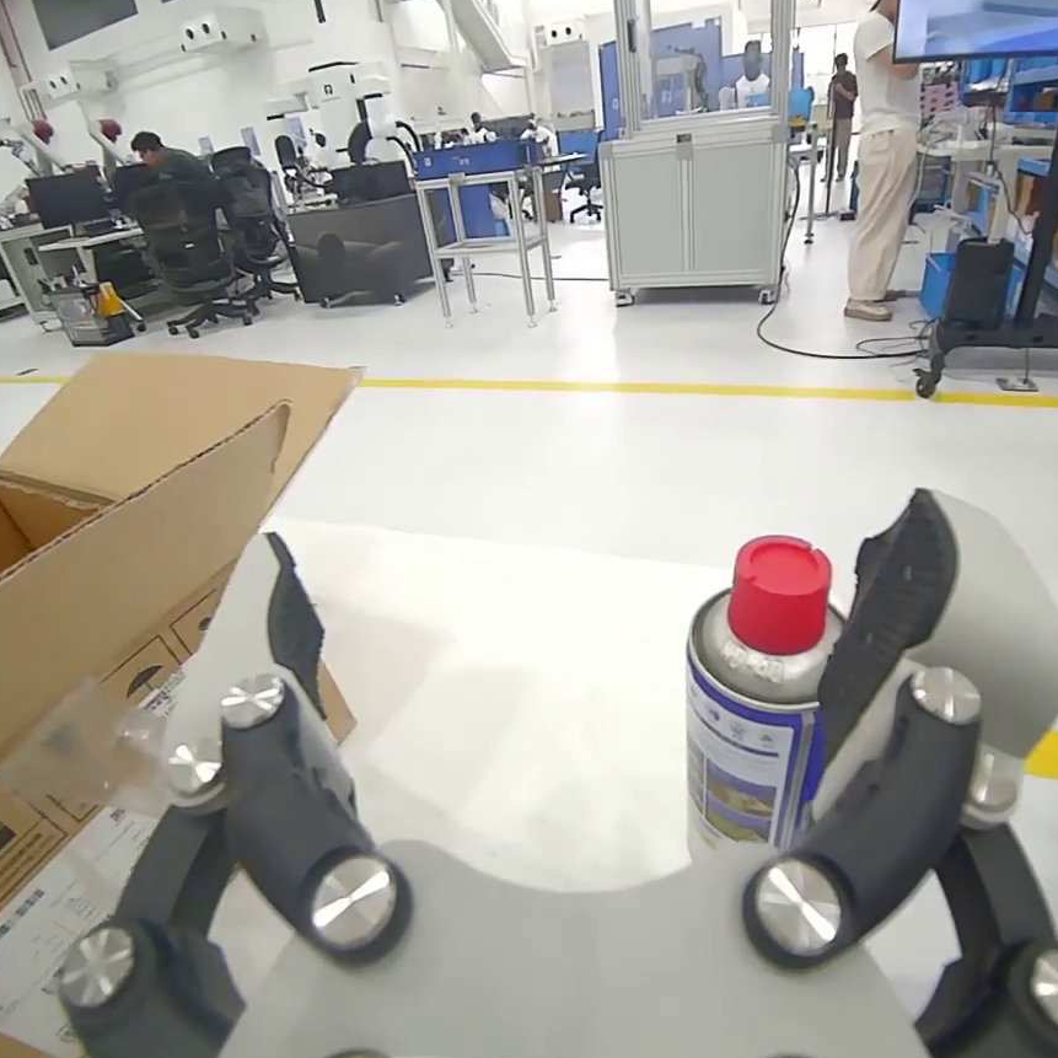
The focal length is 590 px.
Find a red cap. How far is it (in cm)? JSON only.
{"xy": [782, 576], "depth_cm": 19.6}
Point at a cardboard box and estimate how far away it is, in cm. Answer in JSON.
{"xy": [65, 567], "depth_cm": 17.4}
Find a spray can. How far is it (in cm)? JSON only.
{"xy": [760, 644], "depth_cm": 20.4}
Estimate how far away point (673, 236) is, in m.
3.325
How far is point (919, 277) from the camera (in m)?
3.458
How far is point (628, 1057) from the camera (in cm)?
4.7
